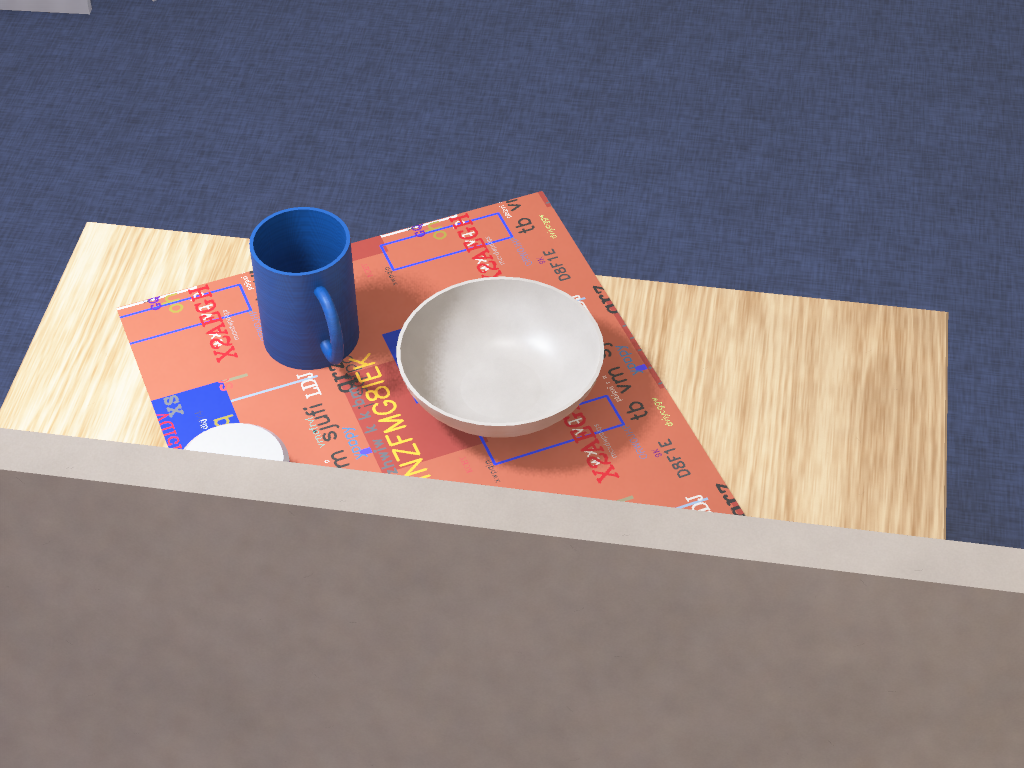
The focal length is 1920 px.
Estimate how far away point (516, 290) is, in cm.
156.8
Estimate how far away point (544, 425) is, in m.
1.47
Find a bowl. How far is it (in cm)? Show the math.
Location: (500, 355)
Endpoints: (397, 357), (602, 357)
Span in pixels = 602 - 397 = 205 px
Actual span ≈ 16.2 cm
Depth = focal length · actual span / span in pixels = 1920 · 16.2 / 205 = 151.7 cm
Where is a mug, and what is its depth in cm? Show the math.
Location: (310, 301)
Endpoints: (295, 208), (317, 368)
Span in pixels = √((317 - 295)² + (368 - 208)²) = 162 px
Actual span ≈ 13.0 cm
Depth = focal length · actual span / span in pixels = 1920 · 13.0 / 162 = 154.1 cm
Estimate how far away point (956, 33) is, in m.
2.94
